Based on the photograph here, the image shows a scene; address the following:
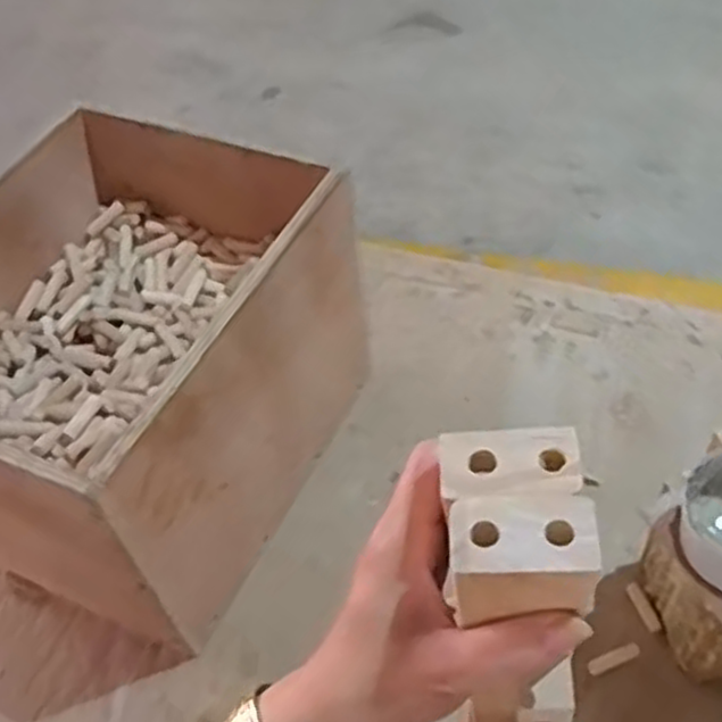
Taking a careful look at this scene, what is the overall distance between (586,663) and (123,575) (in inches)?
13.51

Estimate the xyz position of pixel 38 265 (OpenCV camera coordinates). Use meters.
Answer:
(-0.276, -0.079, 0.732)

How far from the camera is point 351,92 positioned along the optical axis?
2731 mm

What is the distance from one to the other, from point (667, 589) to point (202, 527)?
0.34 m

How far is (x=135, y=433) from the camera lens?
490mm

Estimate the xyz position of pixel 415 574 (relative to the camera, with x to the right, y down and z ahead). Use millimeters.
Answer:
(20, 80, 303)

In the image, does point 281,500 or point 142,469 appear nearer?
point 142,469

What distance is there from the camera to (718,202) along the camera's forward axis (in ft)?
7.24

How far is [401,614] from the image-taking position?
301 mm

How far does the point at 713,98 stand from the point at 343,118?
3.598ft

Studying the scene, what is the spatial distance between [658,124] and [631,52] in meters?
0.34

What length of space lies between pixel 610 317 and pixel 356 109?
200.6 cm

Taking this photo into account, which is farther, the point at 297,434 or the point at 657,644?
the point at 297,434

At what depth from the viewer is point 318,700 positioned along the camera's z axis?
1.025 ft

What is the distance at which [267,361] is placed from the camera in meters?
0.62

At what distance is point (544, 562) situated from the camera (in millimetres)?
258

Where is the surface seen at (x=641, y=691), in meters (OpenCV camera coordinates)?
(0.208, 0.245, 0.588)

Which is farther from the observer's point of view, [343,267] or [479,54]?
[479,54]

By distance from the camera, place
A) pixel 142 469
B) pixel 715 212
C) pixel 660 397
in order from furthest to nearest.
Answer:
pixel 715 212 → pixel 660 397 → pixel 142 469

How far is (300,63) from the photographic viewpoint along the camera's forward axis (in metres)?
2.79

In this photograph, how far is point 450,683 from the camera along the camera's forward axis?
0.945 feet

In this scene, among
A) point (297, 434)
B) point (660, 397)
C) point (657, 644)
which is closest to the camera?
point (657, 644)

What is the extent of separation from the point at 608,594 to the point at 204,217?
1.548ft
